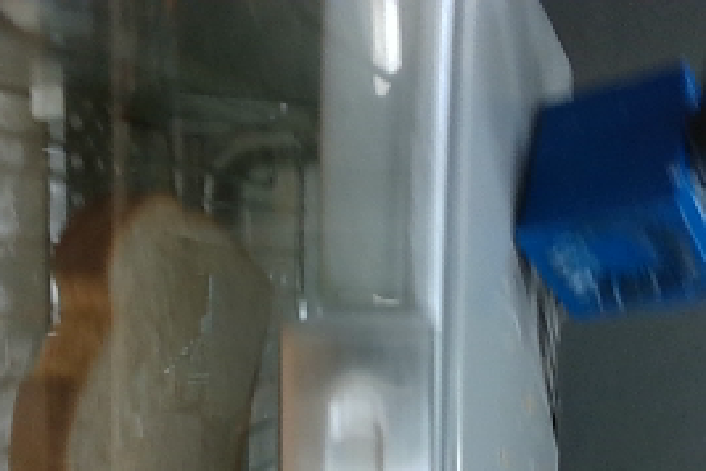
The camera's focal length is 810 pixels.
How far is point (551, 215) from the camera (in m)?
0.20
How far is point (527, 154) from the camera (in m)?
0.22
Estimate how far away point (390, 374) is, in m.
0.11
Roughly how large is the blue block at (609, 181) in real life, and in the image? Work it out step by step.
Real size ≈ 6.0 cm
Endpoints: (595, 89), (630, 308)
Size in pixels = √((630 − 595)² + (308 − 89)²) = 222 px
